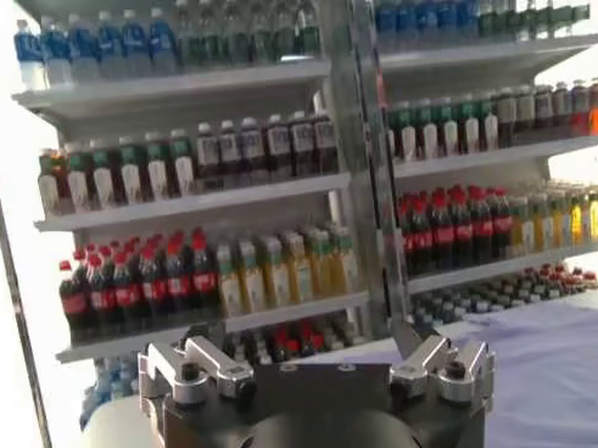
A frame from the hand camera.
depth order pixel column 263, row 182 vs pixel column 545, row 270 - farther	pixel column 545, row 270
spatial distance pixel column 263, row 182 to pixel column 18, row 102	28 in
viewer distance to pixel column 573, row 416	17 in
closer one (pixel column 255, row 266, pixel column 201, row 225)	pixel column 255, row 266
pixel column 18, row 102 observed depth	42 in
